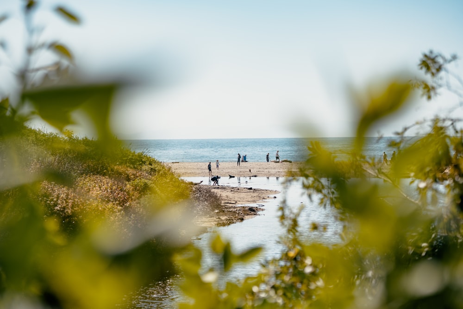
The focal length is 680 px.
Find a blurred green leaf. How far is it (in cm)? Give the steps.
Position in the image: (72, 101)
Opposite edges: (23, 97), (109, 107)
Size in pixels = √((109 - 23)² + (107 - 97)²) = 87 px
Actual size ≈ 7.0 cm
Depth = focal length · actual size / size in pixels = 680 · 7.0 / 87 = 54.7 cm
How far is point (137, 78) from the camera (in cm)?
55.2
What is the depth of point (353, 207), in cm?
55.5
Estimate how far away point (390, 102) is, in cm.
55.4
